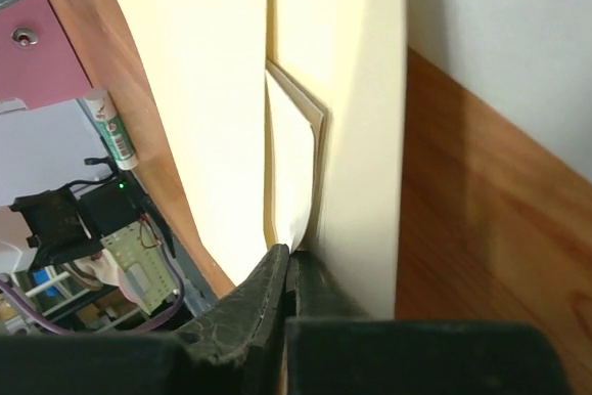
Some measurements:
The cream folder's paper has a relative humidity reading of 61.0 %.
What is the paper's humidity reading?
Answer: 61.0 %
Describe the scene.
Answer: A dark gripper is at a cream paper folder or envelope with smaller folded pieces tucked in it, over a wooden surface. To the left are a white and green tube, a pink object, and some electronics with a purple cable.
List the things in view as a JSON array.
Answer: ["cream folder or envelope", "folded paper pieces", "dark gripper", "wooden surface", "white and green tube", "pink object", "purple cable", "black device with green light", "circuit board"]
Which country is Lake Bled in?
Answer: Lake Bled is in Slovenia.
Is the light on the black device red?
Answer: No, it's green.
